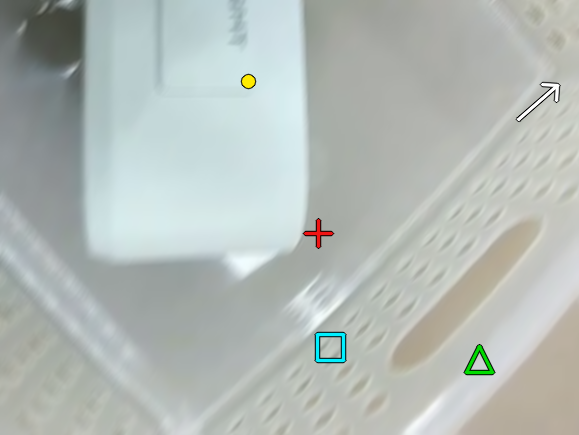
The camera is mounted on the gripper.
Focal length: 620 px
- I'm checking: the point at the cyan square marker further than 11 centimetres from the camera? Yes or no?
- Yes
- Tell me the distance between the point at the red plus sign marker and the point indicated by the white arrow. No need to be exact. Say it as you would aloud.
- Ten centimetres
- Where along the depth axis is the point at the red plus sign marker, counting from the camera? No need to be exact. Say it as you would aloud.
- Twenty-one centimetres
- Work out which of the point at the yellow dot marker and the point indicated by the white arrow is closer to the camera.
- The point at the yellow dot marker
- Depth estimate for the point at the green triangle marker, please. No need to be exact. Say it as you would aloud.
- Fourteen centimetres
